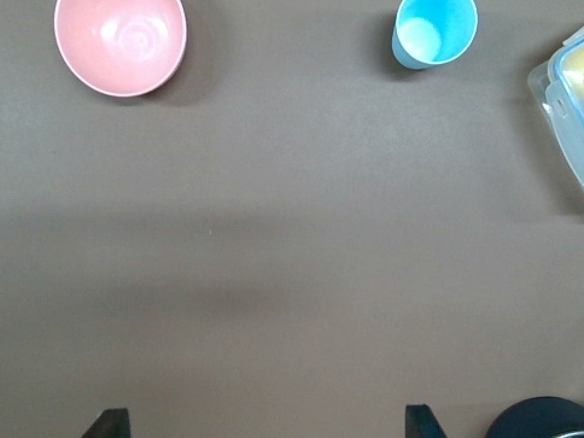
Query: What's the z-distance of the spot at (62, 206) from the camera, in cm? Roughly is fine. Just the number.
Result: 56
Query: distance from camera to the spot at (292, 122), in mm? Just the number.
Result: 537
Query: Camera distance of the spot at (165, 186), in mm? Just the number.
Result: 551
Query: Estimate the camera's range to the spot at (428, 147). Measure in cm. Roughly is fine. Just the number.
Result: 54
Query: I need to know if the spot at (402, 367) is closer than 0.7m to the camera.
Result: yes
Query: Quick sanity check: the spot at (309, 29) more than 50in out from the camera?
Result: no
